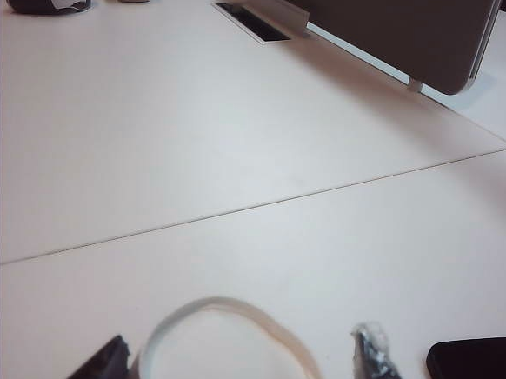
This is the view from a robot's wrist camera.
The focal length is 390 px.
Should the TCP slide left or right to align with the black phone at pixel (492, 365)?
Pretty sure it's right.
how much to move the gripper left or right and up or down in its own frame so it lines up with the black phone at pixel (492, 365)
Move the gripper 5.6 inches to the right and 5.8 inches down.
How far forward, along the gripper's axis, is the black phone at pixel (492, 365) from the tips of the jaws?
I'd say 3.8 inches.
